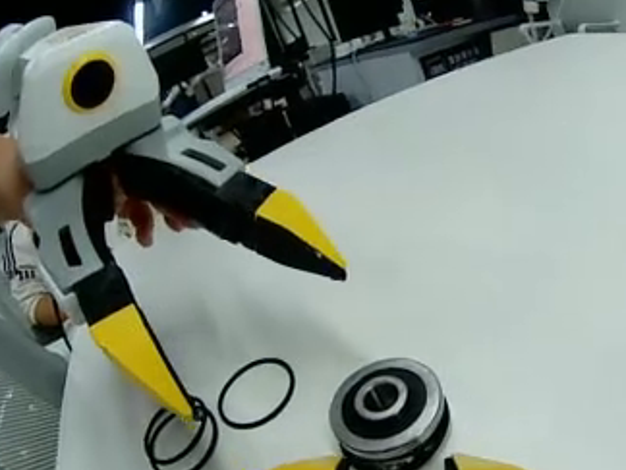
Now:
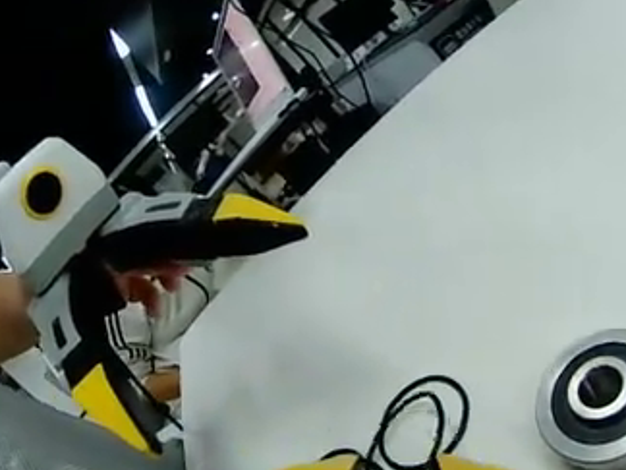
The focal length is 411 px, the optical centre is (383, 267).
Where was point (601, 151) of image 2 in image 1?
[498, 220]
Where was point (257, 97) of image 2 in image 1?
[237, 60]
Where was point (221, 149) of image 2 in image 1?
[191, 91]
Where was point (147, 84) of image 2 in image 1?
[147, 5]
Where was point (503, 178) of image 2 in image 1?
[407, 215]
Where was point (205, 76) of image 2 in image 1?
[203, 14]
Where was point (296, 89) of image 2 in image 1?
[272, 66]
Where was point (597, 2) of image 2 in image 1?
[576, 81]
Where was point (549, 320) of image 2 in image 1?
[386, 348]
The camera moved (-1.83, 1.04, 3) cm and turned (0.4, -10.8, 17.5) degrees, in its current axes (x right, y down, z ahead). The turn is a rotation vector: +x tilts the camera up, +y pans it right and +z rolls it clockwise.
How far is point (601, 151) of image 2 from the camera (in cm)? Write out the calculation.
In image 1: (498, 220)
Lens distortion: too large to triangulate
Depth ≈ 19.9 cm
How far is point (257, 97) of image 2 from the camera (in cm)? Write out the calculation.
In image 1: (237, 60)
Lens distortion: too large to triangulate
Depth ≈ 75.4 cm
